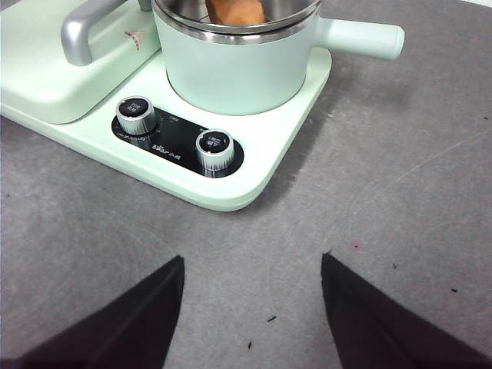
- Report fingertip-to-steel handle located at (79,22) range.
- The gap between the jaw tips and the steel handle located at (79,22) is about 30.0 centimeters.
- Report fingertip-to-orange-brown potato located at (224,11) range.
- The gap between the jaw tips and the orange-brown potato located at (224,11) is about 26.9 centimeters.
